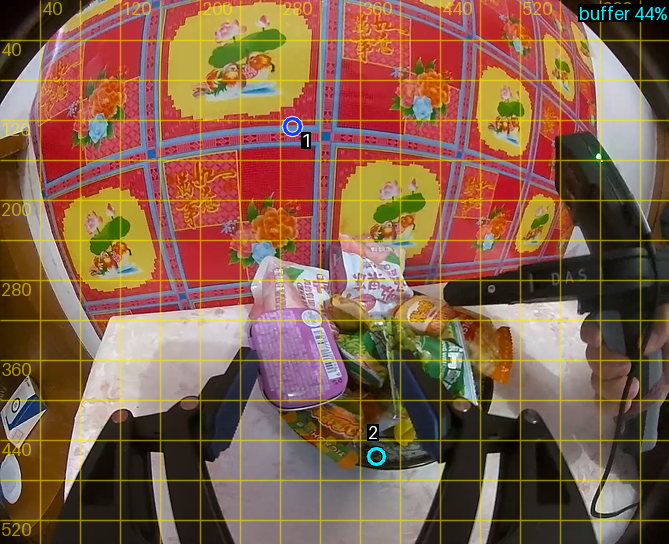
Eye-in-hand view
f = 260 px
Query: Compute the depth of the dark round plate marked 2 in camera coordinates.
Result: The dark round plate marked 2 sits about 11.8 cm away.
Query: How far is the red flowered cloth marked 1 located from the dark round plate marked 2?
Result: About 23.9 cm apart.
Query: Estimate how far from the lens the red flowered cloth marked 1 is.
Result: Maybe 17.6 cm.
